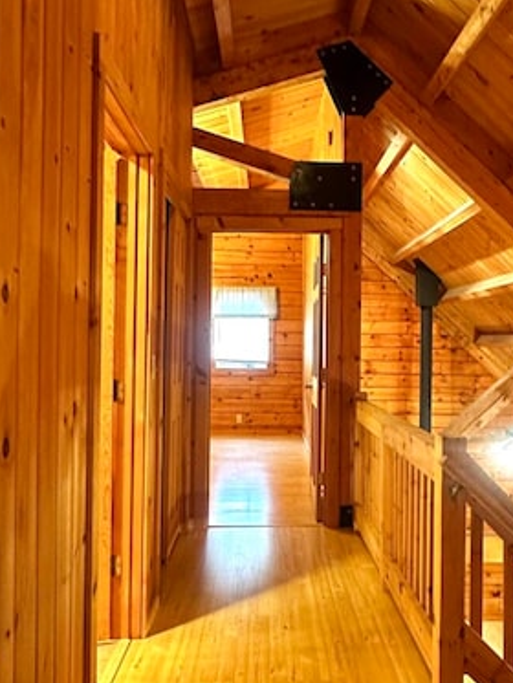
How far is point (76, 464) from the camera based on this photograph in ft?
6.79

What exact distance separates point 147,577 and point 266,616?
554mm

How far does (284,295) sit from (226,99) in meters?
6.41

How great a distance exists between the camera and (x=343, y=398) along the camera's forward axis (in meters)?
5.22

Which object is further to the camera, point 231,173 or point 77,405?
point 231,173

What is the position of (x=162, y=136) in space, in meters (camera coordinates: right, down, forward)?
(-0.41, -0.89, 3.85)

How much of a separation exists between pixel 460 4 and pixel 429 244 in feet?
10.8

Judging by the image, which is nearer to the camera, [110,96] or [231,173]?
[110,96]

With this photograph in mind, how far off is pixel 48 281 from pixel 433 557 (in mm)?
1702

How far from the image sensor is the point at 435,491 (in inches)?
110

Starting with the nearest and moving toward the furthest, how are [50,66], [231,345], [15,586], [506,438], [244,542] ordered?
1. [15,586]
2. [50,66]
3. [244,542]
4. [506,438]
5. [231,345]

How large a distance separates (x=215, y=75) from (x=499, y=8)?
1952 mm

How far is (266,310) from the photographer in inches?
457

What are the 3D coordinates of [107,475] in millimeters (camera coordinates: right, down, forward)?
(-571, 523, 3121)

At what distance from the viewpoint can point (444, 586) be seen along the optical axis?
2.59 meters

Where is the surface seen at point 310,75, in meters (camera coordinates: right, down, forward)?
(0.36, -1.65, 5.48)

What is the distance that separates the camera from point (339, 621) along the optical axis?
331 centimetres

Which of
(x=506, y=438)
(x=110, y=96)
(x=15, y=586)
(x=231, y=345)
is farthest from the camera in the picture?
(x=231, y=345)

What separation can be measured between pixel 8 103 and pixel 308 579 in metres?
2.97

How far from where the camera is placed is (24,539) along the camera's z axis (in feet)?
5.30

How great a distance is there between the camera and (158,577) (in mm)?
3676

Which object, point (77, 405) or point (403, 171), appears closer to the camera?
point (77, 405)

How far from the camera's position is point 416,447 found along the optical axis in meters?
3.17
